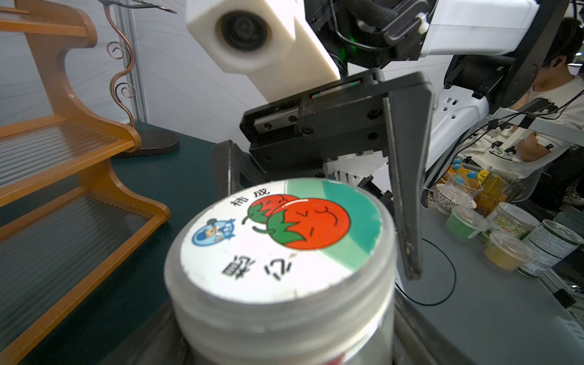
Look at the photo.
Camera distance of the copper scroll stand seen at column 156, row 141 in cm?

approximately 59.7 centimetres

